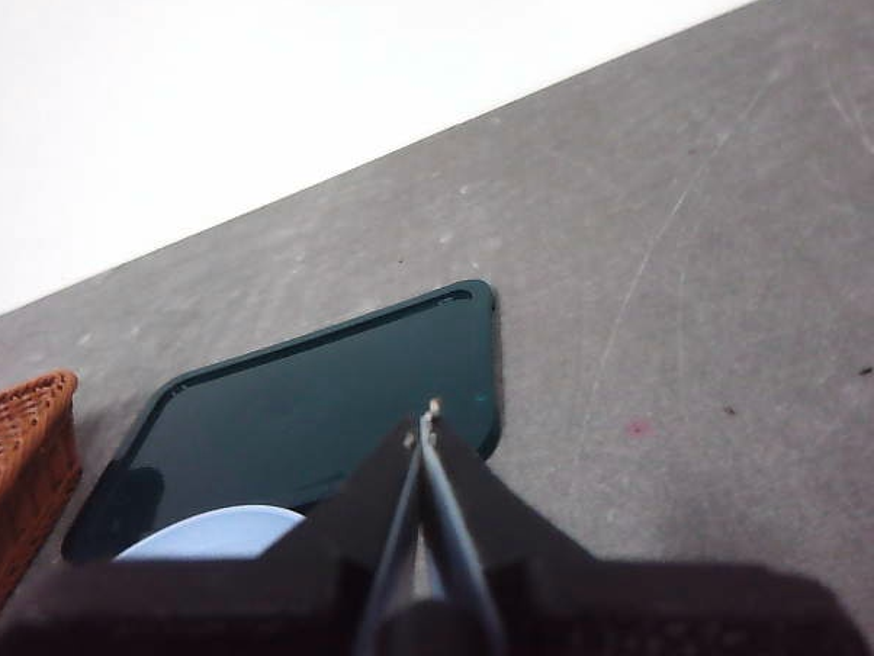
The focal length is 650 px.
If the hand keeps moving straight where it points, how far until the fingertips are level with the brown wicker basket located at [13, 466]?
20.3 cm.
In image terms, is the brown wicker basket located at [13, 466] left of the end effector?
Yep.
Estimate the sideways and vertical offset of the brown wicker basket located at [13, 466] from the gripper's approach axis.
Left 22.6 cm; down 14.3 cm.
